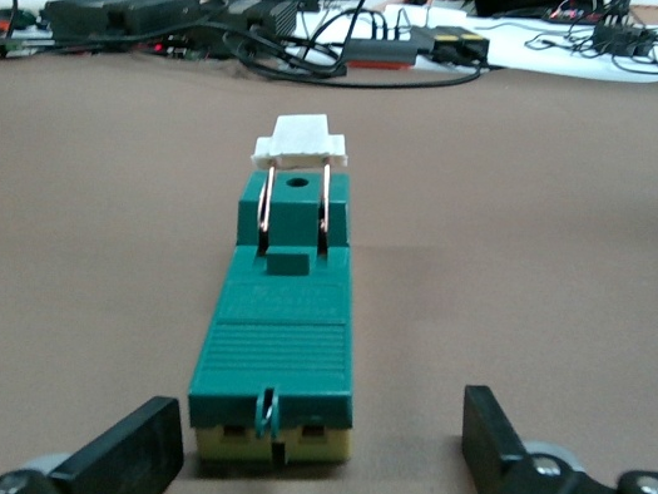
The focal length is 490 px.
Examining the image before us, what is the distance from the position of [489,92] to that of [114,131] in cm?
37.2

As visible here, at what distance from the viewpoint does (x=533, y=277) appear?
221 millimetres

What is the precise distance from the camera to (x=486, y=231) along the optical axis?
0.843ft

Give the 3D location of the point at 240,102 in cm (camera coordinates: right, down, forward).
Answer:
(-8.2, -13.5, 45.6)

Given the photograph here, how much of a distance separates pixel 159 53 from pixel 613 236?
0.569 metres

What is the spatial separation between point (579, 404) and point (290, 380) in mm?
100

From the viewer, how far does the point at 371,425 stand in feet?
0.501

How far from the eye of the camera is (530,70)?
604 mm

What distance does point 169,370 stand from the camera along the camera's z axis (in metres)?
0.173

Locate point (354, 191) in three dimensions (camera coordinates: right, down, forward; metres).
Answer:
(0.016, -0.034, 0.297)

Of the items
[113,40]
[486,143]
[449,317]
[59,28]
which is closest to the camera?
[449,317]

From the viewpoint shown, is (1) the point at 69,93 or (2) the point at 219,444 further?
(1) the point at 69,93

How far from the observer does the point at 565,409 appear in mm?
157

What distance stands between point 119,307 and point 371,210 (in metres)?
0.139

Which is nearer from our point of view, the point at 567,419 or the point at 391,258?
the point at 567,419

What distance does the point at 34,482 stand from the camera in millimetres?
104

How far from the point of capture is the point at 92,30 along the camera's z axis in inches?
25.89

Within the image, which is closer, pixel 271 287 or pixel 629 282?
pixel 271 287

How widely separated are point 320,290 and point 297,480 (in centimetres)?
5.7

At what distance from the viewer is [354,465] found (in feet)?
0.463

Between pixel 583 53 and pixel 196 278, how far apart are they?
0.815m

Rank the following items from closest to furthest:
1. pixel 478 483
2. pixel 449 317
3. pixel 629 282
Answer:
pixel 478 483
pixel 449 317
pixel 629 282

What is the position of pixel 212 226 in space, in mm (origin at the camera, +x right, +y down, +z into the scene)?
(-61, -11, 259)
